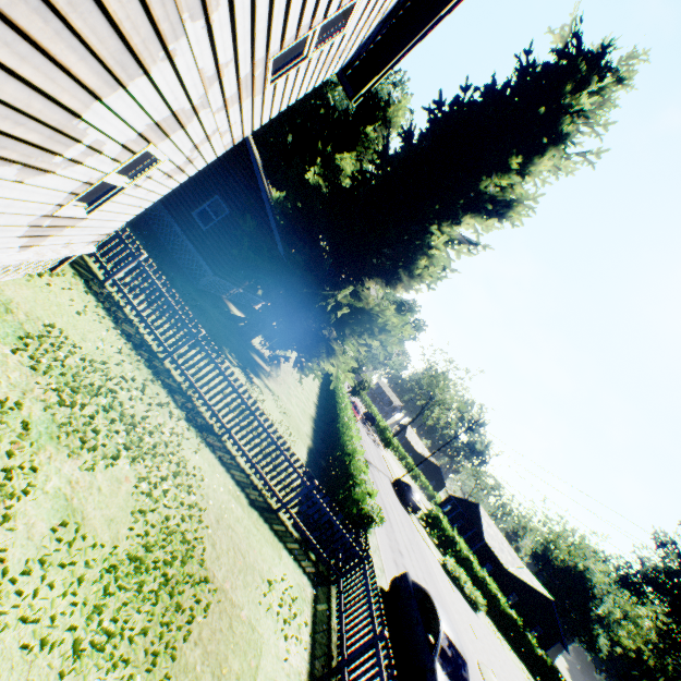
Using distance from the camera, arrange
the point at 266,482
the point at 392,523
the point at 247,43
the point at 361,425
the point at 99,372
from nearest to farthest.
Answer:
the point at 247,43 < the point at 99,372 < the point at 266,482 < the point at 392,523 < the point at 361,425

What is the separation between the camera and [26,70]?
7.43ft

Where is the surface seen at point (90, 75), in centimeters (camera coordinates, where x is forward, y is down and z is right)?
(270, -204, -193)

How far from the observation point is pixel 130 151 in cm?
439

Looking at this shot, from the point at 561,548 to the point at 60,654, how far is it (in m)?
87.5

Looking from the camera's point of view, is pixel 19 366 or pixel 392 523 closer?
pixel 19 366

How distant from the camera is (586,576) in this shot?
205ft

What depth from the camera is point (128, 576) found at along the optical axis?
14.4 feet

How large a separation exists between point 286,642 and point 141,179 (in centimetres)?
830

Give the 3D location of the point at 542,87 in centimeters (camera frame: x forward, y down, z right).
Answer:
(1693, -1226, 978)

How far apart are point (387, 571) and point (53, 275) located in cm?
1551

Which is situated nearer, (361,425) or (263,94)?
(263,94)

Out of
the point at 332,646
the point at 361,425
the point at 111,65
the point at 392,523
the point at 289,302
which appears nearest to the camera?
the point at 111,65

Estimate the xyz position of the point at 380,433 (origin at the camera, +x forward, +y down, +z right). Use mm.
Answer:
(68331, 18189, 7875)

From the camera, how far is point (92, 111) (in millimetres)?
3122

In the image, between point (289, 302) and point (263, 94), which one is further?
point (289, 302)

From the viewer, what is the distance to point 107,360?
6801 mm

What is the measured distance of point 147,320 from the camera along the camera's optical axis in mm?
9116

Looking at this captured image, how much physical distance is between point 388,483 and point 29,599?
3367 centimetres

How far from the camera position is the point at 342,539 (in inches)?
371

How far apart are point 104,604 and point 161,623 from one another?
2.83ft

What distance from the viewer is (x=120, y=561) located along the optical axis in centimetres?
449

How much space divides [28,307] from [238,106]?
4.92 m
